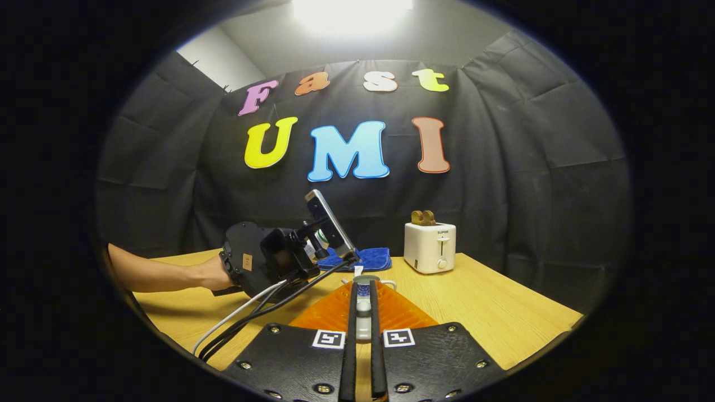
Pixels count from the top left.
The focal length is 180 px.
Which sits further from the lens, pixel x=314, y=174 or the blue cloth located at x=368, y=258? Pixel x=314, y=174
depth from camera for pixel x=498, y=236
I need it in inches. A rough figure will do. 23 in
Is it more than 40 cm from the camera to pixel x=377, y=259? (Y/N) Y
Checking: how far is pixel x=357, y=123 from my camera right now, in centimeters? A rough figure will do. 80 cm
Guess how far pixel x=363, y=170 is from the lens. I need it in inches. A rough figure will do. 30 in
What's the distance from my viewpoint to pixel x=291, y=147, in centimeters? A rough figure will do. 81 cm
